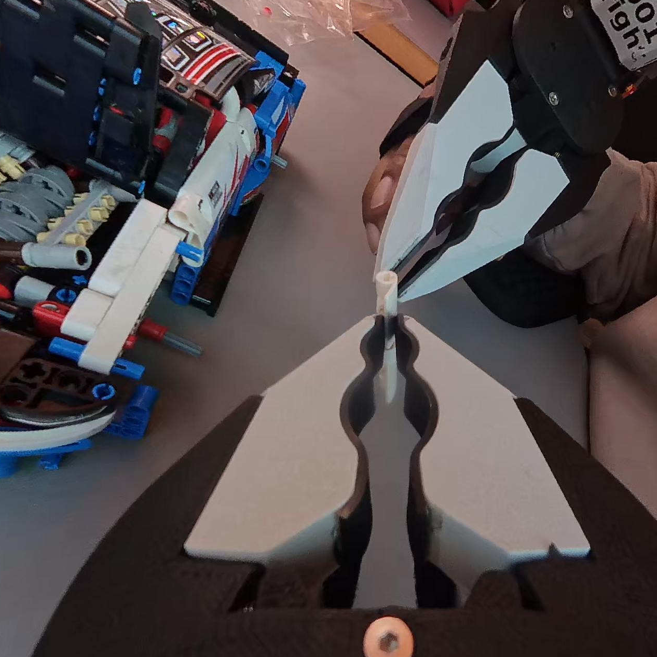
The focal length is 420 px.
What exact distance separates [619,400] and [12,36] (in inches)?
14.14

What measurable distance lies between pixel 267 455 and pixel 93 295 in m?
0.088

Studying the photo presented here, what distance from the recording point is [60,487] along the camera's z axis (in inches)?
5.39

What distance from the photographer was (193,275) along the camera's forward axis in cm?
18.4

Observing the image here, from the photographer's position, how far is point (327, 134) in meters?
0.365

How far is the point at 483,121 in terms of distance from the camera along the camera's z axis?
169 millimetres

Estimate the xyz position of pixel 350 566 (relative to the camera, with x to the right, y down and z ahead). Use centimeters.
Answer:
(0.9, 9.1, 15.2)

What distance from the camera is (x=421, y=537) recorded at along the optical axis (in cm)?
7.0

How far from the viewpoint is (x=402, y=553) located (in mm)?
166

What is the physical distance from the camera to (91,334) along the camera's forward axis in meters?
0.136

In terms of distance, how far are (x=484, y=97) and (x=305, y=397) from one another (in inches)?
5.84

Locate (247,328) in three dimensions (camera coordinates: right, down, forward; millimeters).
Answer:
(-36, 1, 205)

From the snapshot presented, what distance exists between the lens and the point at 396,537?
0.555 ft

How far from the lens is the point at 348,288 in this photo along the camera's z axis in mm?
255

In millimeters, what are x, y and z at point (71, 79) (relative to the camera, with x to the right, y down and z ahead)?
(-72, -72, 141)
